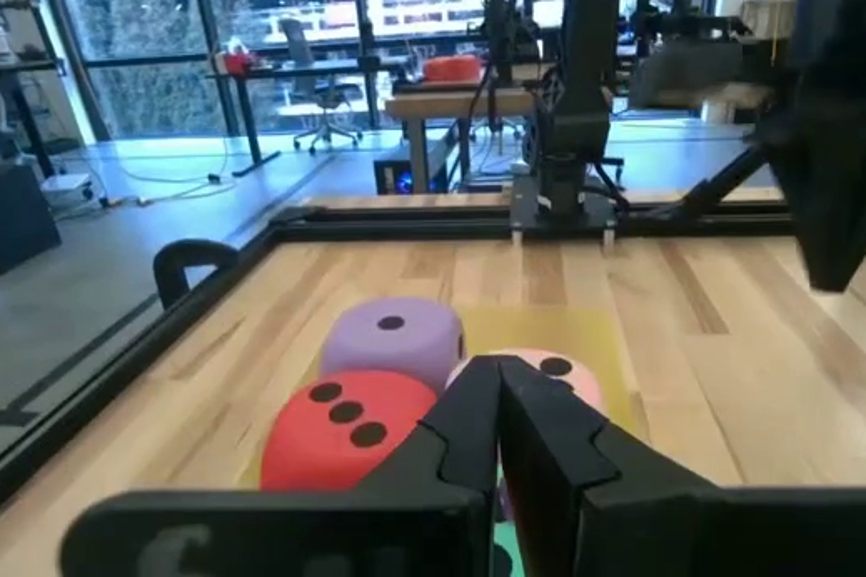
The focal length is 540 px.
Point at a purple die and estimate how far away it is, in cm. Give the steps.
Location: (399, 334)
Endpoints: (330, 331), (464, 350)
Size in the image = sqrt((464 - 330)^2 + (350 - 331)^2) = 135 px
Actual size ≈ 8.3 cm
Distance from the camera = focal length * actual size / size in the image = 540 * 8.3 / 135 = 33.2 cm
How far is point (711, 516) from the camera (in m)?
0.036
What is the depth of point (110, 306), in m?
2.502
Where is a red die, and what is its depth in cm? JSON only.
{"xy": [346, 419], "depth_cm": 25.7}
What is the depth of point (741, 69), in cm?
20.4
